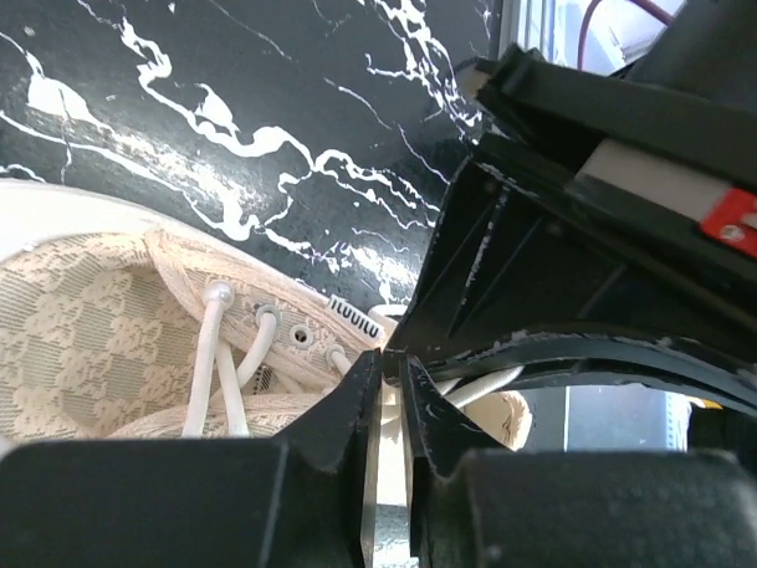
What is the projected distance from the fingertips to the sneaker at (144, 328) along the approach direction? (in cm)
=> 1.1 cm
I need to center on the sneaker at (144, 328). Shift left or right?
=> left
